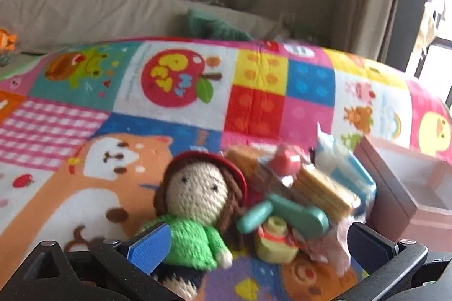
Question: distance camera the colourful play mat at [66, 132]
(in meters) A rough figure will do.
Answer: About 0.38 meters from the camera.

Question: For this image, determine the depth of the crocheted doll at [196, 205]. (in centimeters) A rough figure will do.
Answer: Maybe 22 centimeters.

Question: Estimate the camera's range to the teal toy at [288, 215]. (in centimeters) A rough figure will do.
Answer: Close to 27 centimeters.

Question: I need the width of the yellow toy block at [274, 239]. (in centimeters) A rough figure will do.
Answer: Somewhere near 3 centimeters.

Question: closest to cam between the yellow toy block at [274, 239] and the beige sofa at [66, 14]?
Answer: It looks like the yellow toy block is nearer.

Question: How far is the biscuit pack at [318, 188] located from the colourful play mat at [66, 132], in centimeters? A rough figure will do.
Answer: Estimated: 38 centimeters.

